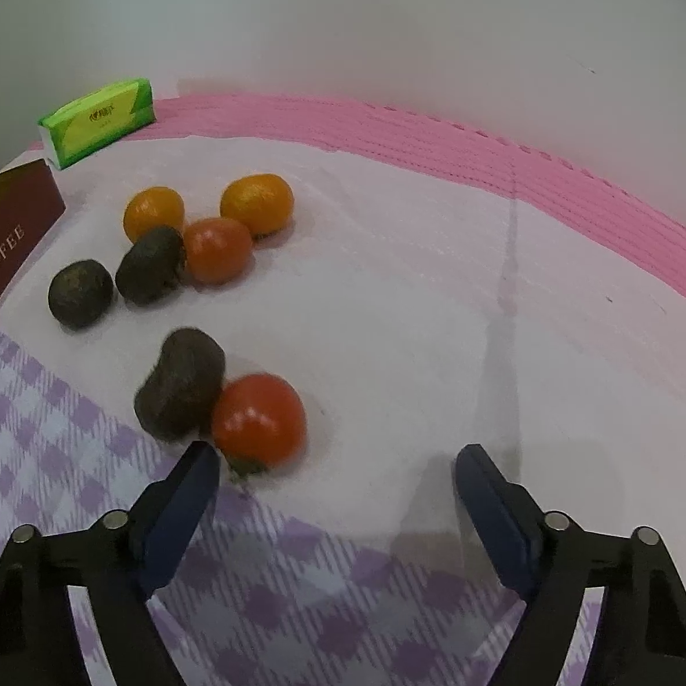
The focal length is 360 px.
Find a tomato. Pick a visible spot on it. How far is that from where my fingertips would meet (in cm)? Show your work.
Where the fingertips would meet: pixel (338, 449), depth ≈ 12.9 cm
Tomato: pixel (258, 420), depth ≈ 10.0 cm
Ahead = object depth - fingertip depth = 10.0 - 12.9 = -2.9 cm
Right of the fingertips ≈ -2.4 cm
Down from the fingertips ≈ -1.6 cm
Total distance = sqrt(ahead^2 + right^2 + down^2) = sqrt((-2.9)^2 + (-2.4)^2 + (-1.6)^2) = 4.1 cm
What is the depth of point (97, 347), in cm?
14.1
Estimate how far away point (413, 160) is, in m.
0.254
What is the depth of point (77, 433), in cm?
11.7
